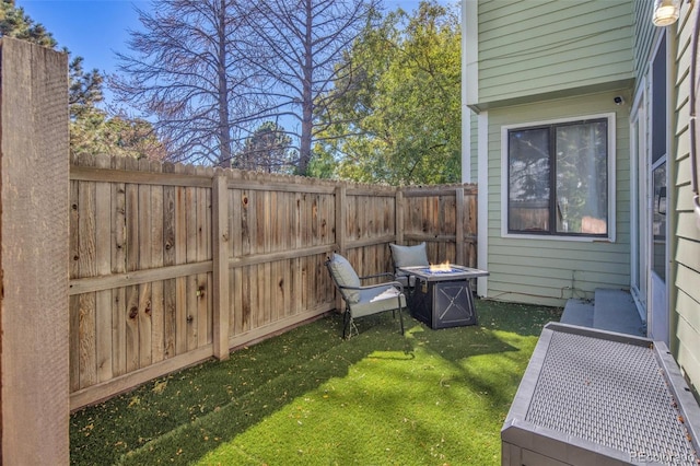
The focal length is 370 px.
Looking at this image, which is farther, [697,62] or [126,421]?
[126,421]

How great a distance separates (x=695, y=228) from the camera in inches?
57.9

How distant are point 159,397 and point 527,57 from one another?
5787 millimetres

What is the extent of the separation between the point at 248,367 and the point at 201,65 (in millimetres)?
9075

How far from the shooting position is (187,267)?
3201mm

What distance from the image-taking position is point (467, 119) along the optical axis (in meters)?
6.34

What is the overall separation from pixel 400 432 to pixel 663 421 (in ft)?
4.84

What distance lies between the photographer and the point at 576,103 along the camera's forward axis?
498 cm

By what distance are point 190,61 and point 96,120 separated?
3.22 metres

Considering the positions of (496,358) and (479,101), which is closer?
(496,358)

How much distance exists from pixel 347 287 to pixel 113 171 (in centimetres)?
245

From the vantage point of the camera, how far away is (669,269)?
189 cm

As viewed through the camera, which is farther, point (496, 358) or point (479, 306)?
point (479, 306)

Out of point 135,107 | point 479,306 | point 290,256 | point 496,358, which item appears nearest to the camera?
point 496,358

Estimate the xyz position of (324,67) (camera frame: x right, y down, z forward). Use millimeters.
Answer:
(-744, -4798, 10602)

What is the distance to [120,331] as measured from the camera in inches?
109

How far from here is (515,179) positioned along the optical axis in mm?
5551

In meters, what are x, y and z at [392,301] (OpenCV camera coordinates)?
(0.48, 0.79, 4.21)

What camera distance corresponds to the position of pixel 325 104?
36.1 feet

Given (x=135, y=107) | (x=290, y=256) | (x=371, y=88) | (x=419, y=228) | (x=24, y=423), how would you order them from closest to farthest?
(x=24, y=423) < (x=290, y=256) < (x=419, y=228) < (x=135, y=107) < (x=371, y=88)

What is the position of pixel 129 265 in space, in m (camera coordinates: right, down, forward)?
(-1.69, 0.25, 2.81)

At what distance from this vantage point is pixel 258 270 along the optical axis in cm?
391

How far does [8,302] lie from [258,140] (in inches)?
383
